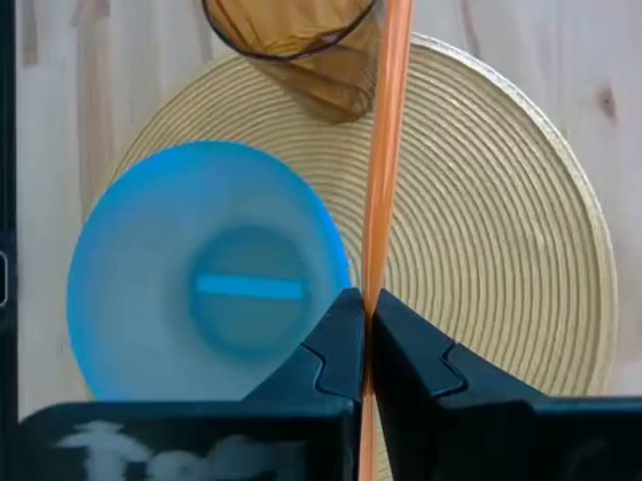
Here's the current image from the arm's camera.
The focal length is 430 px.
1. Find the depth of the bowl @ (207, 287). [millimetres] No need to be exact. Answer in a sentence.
Relative to the camera, the bowl @ (207, 287) sits at a depth of 308 mm.
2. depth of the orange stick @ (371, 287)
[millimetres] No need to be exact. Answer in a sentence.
Looking through the camera, the orange stick @ (371, 287) is about 98 mm away.
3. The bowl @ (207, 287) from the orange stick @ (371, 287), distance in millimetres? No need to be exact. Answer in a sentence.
The segment joining the bowl @ (207, 287) and the orange stick @ (371, 287) has a length of 230 mm.
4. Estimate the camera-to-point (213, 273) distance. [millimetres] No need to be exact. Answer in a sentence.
The camera sees point (213, 273) at a depth of 308 mm.
